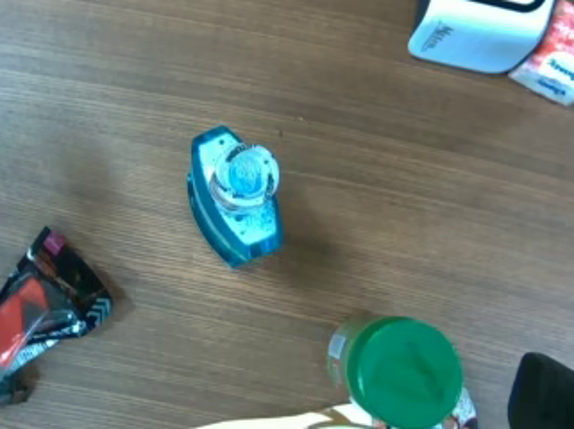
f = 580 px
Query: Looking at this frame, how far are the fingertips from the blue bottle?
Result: ~0.179 m
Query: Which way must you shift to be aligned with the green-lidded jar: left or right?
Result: right
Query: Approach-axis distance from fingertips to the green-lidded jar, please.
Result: ~0.193 m
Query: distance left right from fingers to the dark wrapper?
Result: left: 0.135 m
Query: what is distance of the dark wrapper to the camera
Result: ~0.394 m
